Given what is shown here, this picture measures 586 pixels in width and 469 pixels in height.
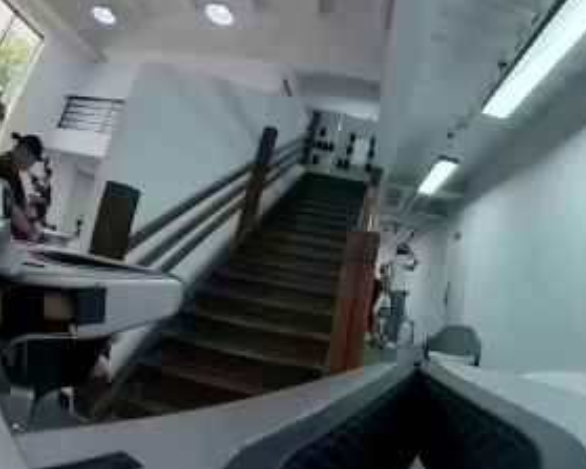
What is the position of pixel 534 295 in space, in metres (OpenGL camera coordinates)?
(1.750, -0.522, -1.893)

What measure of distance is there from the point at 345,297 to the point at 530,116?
93.53 inches

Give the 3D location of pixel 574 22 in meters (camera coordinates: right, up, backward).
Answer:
(1.148, 0.959, -0.819)

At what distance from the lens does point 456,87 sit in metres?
2.203

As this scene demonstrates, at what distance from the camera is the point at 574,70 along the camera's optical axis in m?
1.440

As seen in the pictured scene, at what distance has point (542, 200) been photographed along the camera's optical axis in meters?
1.932

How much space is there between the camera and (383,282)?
5.472m

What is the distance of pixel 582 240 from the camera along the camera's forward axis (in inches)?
53.83

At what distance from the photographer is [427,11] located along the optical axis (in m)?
1.325

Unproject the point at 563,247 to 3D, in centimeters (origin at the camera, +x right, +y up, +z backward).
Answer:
(175.3, -13.2, -157.7)

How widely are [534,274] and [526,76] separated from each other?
1.514 m

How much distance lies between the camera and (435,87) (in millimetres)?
2302

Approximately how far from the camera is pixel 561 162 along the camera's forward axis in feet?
5.550

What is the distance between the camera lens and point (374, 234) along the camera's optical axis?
159.5 centimetres

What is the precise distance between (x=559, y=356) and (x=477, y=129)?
233.0cm
